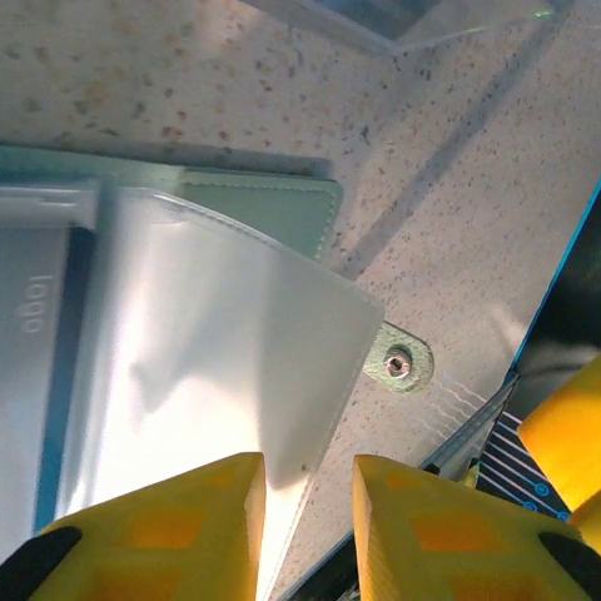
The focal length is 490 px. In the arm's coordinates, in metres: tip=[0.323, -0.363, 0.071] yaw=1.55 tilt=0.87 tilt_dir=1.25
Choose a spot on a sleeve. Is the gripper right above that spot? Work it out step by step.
Sleeve: at (227, 363)
Spot straight below the gripper: (308, 478)
Offset right in the image ≈ 0.002 m
Offset up in the image ≈ 0.014 m
Image right, in the arm's axes = (cos(yaw), sin(yaw)) = (cos(1.55), sin(1.55)) = (0.021, 1.000)
Image up, in the arm's axes = (-sin(yaw), cos(yaw)) = (-1.000, 0.021)
Move = offset right × image right + offset up × image up = 0.002 × (0.021, 1.000) + 0.014 × (-1.000, 0.021) = (-0.014, 0.002) m
New position = tip + move = (0.323, -0.363) + (-0.014, 0.002) = (0.309, -0.361) m
Distance to move = √((-0.014)² + 0.002²) = 0.014 m
Lined up (within 0.02 m)? 0.014 < 0.02, so yes
